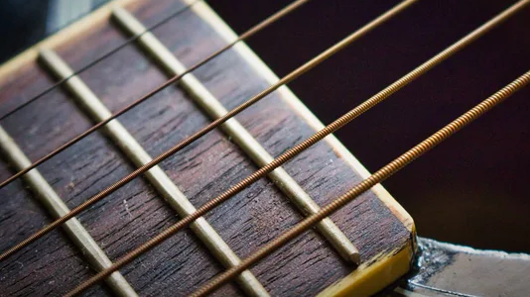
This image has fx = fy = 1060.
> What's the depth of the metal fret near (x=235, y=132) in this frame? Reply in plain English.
About 147 mm from the camera.
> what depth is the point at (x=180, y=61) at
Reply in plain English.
Maybe 158 mm.
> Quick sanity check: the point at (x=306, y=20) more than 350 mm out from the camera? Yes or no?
no
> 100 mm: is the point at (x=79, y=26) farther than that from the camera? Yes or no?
yes
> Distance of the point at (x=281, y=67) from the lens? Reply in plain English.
168 mm or so.
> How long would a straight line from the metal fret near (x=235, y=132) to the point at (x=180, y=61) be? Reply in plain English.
My estimate is 17 mm.
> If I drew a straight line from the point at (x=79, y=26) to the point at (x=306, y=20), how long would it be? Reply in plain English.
Best guess: 36 mm.
